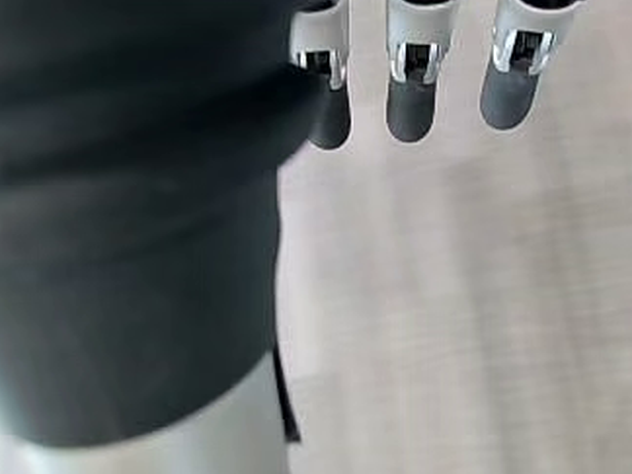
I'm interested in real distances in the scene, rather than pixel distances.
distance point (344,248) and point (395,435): Roughly 0.217 metres
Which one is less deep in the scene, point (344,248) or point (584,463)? Point (584,463)
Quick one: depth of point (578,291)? Roughly 0.562 metres
